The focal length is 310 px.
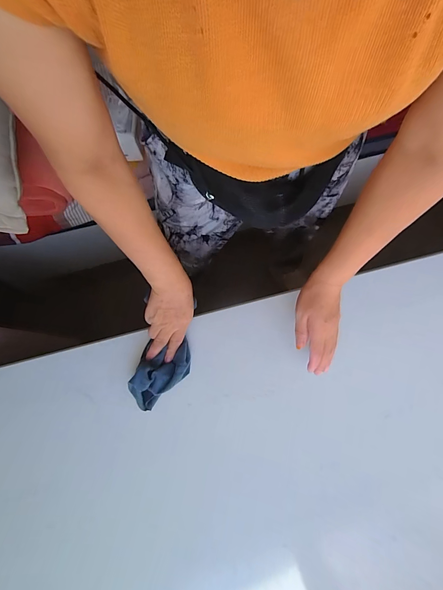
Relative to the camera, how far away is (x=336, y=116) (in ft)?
0.81

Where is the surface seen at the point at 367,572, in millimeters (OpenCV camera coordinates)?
(268, 511, 570)

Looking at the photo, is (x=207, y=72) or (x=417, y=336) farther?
(x=417, y=336)

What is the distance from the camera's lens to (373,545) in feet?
1.93

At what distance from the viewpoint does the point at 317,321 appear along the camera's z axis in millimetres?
455

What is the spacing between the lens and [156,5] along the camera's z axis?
164 millimetres

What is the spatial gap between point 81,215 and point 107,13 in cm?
78.7

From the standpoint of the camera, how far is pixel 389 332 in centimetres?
81.2

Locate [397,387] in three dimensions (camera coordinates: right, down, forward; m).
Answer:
(0.425, 0.223, 0.745)

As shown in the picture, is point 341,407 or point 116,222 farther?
point 341,407

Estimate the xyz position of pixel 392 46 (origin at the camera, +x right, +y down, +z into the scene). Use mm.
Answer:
(105, -152, 190)

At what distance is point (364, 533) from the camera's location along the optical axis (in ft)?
1.98

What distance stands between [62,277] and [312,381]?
91.3 centimetres

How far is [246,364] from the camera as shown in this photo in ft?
2.88

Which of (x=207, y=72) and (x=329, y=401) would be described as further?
(x=329, y=401)

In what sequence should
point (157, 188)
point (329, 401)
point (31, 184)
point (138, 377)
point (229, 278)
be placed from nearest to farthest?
1. point (138, 377)
2. point (157, 188)
3. point (31, 184)
4. point (329, 401)
5. point (229, 278)

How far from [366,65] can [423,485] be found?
0.74m

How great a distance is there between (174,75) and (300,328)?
1.189 ft

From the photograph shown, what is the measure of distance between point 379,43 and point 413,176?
15.6 centimetres

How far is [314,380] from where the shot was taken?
0.83 metres

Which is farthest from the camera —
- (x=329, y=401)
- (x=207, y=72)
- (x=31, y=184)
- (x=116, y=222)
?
(x=329, y=401)

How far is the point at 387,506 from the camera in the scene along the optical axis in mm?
624

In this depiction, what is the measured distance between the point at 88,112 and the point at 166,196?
1.086 feet
